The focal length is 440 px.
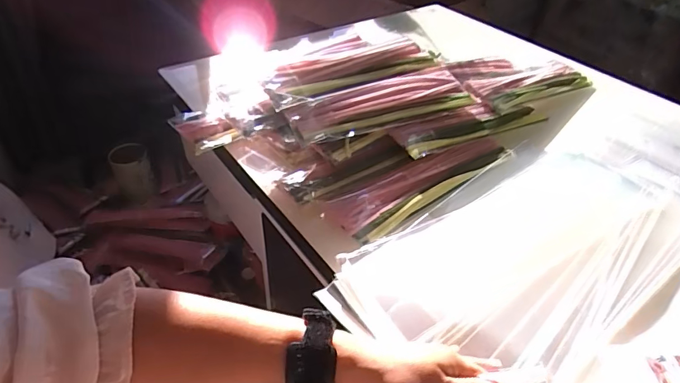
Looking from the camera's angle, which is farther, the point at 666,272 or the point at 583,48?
the point at 583,48

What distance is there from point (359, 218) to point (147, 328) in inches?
11.33

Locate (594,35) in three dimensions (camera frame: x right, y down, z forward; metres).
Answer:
(0.984, -0.602, 1.704)

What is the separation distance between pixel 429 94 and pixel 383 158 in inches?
5.59

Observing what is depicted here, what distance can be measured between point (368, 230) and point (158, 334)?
27.9 centimetres

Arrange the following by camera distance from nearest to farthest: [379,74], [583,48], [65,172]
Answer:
[379,74] < [65,172] < [583,48]

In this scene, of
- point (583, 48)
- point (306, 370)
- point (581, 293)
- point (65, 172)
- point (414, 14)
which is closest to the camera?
point (306, 370)

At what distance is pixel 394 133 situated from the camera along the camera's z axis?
0.631 m

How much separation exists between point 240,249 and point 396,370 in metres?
0.744

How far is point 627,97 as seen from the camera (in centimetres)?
85.6

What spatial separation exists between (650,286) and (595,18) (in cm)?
154.2

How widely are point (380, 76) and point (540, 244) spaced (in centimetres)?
33.4

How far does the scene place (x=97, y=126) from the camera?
1452 mm

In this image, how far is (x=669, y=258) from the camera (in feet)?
1.722

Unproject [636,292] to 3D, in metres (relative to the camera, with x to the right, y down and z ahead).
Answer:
(0.324, 0.110, 0.482)

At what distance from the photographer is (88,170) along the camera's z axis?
1.500 m

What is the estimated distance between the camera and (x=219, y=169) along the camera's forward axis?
116.0 cm

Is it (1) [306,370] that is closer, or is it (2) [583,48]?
(1) [306,370]

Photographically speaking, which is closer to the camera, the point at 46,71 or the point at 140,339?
the point at 140,339

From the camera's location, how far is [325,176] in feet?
1.940

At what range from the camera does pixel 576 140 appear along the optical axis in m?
0.733

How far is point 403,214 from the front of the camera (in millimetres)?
559

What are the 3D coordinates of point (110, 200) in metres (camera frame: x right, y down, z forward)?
(-0.627, 0.025, 1.205)
